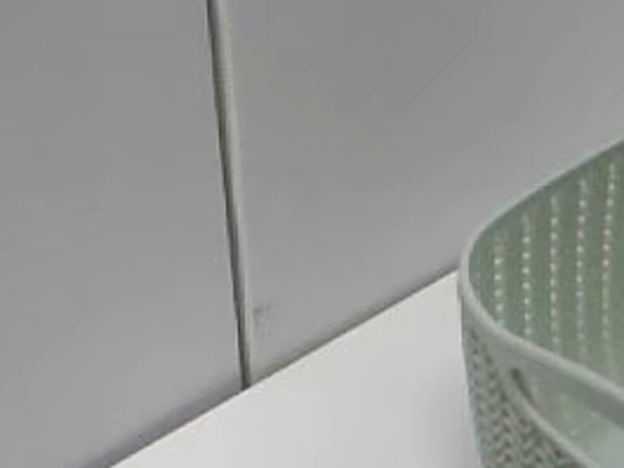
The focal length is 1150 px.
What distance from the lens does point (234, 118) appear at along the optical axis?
0.32m

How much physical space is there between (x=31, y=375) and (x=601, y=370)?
16.1 cm

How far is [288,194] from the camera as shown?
1.125 ft

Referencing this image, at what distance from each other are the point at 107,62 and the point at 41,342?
79mm

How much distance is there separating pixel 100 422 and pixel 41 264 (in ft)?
0.20

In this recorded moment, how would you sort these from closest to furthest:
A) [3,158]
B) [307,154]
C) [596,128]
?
[3,158] → [307,154] → [596,128]

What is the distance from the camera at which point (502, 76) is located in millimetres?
385

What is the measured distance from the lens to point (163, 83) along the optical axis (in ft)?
0.96

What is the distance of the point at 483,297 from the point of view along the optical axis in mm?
282

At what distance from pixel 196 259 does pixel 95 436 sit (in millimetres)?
60

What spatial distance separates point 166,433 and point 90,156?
0.339 feet

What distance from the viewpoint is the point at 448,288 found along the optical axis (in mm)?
410

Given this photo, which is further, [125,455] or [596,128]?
[596,128]

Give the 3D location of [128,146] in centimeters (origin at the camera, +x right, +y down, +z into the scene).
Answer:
(-4.7, -2.2, 29.6)

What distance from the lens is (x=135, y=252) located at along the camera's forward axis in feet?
1.03

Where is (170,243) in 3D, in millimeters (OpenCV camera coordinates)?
(-39, 3, 321)

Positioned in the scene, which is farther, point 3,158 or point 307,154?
point 307,154

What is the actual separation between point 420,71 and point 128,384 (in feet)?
0.42

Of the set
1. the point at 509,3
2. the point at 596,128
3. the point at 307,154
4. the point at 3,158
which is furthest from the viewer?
the point at 596,128

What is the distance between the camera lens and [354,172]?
0.36 meters

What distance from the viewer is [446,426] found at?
0.35m

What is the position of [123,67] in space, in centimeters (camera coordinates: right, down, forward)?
(-4.6, -4.1, 28.4)

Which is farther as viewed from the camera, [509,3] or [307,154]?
[509,3]
